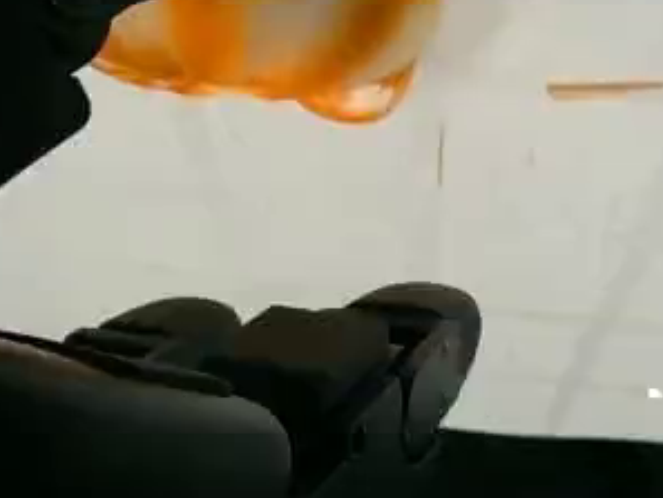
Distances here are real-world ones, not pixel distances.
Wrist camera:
Quick check: how far is pixel <382, 59> from pixel <347, 199>?
~13.5 centimeters

How far off is pixel <41, 264> from whoever took this picture?
~48.1 centimeters

In this image, is pixel <231, 188> over 20 centimeters away from the camera?
Yes

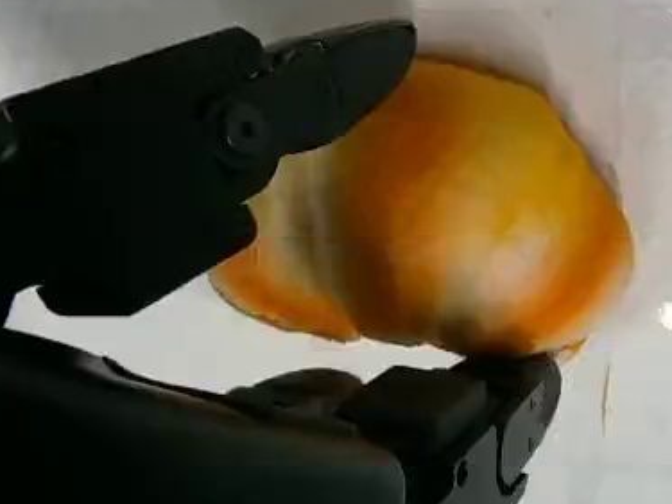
Quick check: how far is pixel <576, 449> from pixel <508, 92>?
~17.2 centimeters

How far off is pixel <656, 320> from whoever took this picture?
~19.5 centimeters

In this image, is pixel <647, 226> over 10 centimeters away from the camera?
Yes

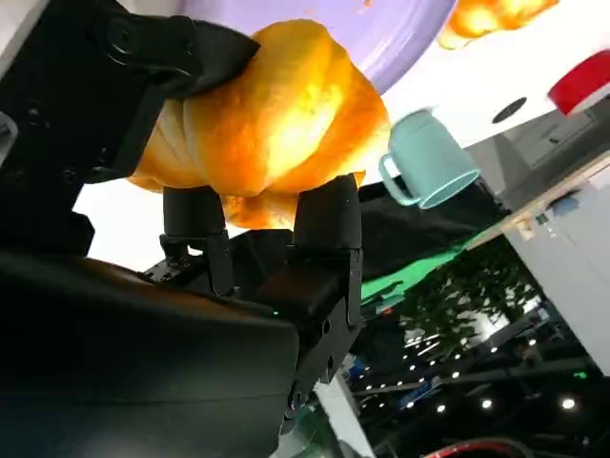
Quick check: how far is pixel <580, 293> from pixel <579, 401>?
~243.2 centimeters

How far off is pixel <447, 415> from whoever took this picture?
~435.5 centimeters

In this image, is pixel <580, 293> over 370 centimeters away from the camera?
No

